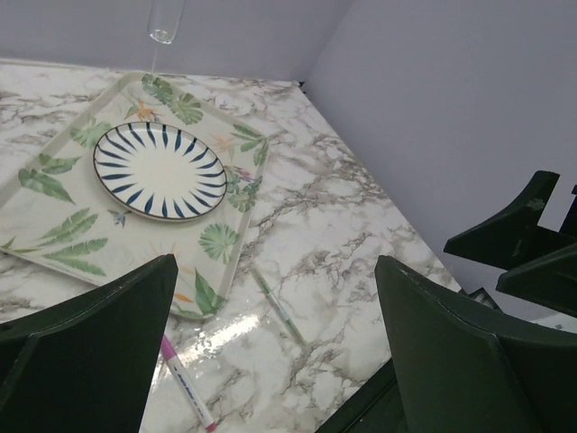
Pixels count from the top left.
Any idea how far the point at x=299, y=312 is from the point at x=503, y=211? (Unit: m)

0.323 m.

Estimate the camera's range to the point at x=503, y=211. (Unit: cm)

33.0 cm.

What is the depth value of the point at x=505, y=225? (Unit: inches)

12.7 in.

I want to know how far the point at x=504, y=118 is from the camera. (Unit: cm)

71.7 cm.

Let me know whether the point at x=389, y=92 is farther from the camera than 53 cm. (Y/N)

Y.

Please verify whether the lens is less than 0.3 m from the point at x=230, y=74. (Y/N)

N.

